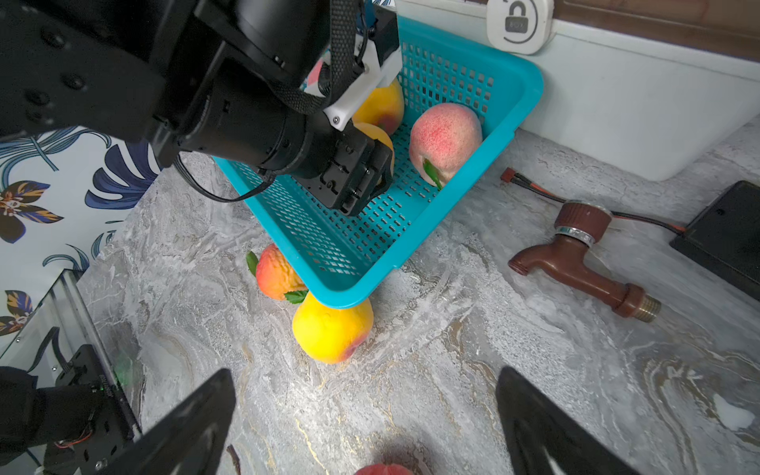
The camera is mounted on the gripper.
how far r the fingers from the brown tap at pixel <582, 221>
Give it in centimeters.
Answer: 24.3 centimeters
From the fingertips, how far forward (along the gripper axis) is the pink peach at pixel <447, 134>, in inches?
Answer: 8.2 inches
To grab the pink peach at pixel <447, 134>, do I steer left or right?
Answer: right
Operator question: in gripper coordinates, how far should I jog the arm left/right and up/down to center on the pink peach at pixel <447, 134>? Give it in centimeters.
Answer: 7.5 centimeters right, 5.2 centimeters up
